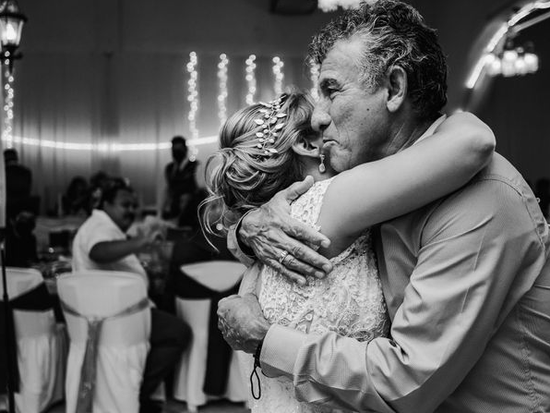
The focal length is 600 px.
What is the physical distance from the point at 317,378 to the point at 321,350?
49 mm

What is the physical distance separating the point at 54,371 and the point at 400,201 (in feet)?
10.4

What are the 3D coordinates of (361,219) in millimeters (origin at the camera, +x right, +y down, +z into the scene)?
(157, 23, 1098)

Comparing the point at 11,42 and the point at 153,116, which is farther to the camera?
the point at 153,116

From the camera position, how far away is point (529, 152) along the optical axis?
1166 cm

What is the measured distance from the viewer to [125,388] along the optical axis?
11.2 feet

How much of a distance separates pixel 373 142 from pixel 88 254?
2.83 meters

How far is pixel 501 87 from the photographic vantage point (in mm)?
11681

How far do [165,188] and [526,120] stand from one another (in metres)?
7.30

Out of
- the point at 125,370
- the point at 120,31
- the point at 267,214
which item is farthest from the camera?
the point at 120,31

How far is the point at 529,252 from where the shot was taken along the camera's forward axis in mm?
1080

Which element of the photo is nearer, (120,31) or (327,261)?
(327,261)

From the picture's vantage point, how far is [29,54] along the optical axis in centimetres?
1001

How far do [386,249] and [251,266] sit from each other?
358mm

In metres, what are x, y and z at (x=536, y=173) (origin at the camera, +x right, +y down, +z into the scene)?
(5.01, -0.64, 11.54)

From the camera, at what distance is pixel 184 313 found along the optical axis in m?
3.83

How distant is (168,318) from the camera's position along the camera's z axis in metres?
3.69

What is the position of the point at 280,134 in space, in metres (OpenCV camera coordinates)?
(0.01, -0.17, 1.39)

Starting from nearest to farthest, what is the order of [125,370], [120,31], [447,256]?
1. [447,256]
2. [125,370]
3. [120,31]

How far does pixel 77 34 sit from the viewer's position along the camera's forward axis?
1024 cm

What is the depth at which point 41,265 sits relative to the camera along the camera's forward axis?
4.35m

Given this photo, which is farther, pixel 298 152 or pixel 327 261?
pixel 298 152

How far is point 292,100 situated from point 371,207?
1.52ft
